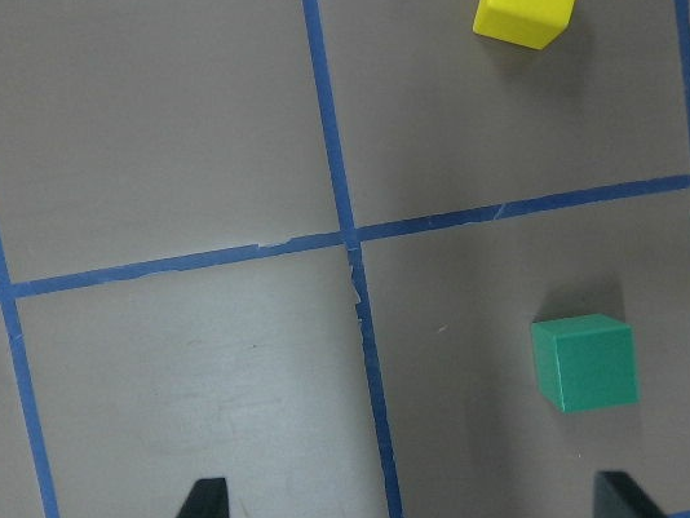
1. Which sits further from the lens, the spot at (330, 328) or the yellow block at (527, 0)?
The spot at (330, 328).
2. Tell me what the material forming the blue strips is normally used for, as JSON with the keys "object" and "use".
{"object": "blue tape", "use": "marking lines or masking off areas"}
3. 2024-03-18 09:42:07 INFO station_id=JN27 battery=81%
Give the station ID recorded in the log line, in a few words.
JN27
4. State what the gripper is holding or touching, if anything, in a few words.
Nothing
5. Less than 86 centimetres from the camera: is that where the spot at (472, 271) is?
Yep.
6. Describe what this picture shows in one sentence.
A green block and a partly visible yellow block sit on a grey surface divided into sections by blue lines, with two dark gripper tips at the bottom edge.
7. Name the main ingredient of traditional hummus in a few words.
Chickpeas
